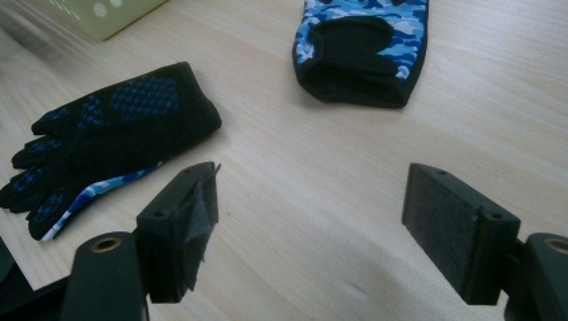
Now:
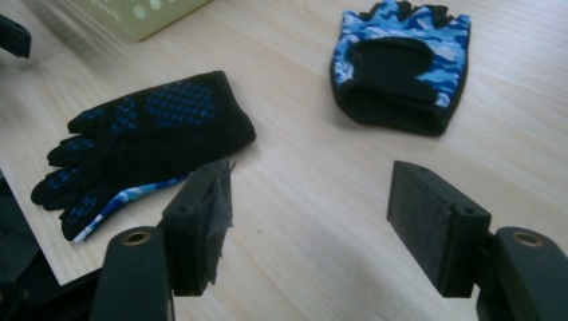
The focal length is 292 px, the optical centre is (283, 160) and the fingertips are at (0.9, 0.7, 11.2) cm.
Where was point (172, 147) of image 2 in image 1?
[137, 139]
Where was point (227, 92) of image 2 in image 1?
[192, 82]
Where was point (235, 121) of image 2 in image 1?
[200, 109]
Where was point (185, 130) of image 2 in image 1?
[150, 122]
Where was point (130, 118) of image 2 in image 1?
[95, 115]
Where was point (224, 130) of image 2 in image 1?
[189, 118]
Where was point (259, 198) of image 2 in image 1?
[227, 182]
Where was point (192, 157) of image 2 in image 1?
[158, 147]
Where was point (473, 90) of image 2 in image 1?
[432, 61]
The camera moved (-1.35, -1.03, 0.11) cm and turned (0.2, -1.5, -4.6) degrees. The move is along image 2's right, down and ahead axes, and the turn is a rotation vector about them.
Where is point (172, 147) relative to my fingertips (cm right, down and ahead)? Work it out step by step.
In image 1: (137, 139)
Lens distortion: small
Without the rotation = (137, 139) rotated by (-0.2, 1.5, 4.6) degrees = (149, 129)
Disparity in x = 149 - 172 = -23 px
Pixels from centre = 149 - 283 = -134 px
Depth = (focal length * move right - pixels from centre * move ahead) / disparity = (292 * (-1.35) - (-134) * 0.11) / (-23) = (-394.2 - (-14.74)) / (-23) = -379.46 / (-23) = 16.5 cm
Right of the camera = (x - centre x) * depth / focal length = (172 - 283) * 16.5 / 292 = -6.3 cm
Down from the camera = (y - centre y) * depth / focal length = (147 - 160) * 16.5 / 292 = -0.7 cm
From the fingertips = (right, down, depth) - fingertips = (-6.3, -0.7, 16.5) - (0.9, 0.7, 11.2) = (-7.2, -1.4, 5.3) cm
Between the fingers? no
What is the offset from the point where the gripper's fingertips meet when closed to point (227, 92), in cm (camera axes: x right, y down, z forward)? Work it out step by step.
In image 1: (192, 82)
Lens distortion: small
Without the rotation = (192, 82) rotated by (-0.2, 1.5, 4.6) degrees = (207, 77)
Disparity in x = 207 - 227 = -20 px
Pixels from centre = 207 - 283 = -76 px
Depth = (focal length * move right - pixels from centre * move ahead) / disparity = (292 * (-1.35) - (-76) * 0.11) / (-20) = (-394.2 - (-8.36)) / (-20) = -385.84 / (-20) = 19.3 cm
Right of the camera = (x - centre x) * depth / focal length = (227 - 283) * 19.3 / 292 = -3.7 cm
Down from the camera = (y - centre y) * depth / focal length = (92 - 160) * 19.3 / 292 = -4.5 cm
From the fingertips = (right, down, depth) - fingertips = (-3.7, -4.5, 19.3) - (0.9, 0.7, 11.2) = (-4.6, -5.2, 8.1) cm
Between the fingers? no
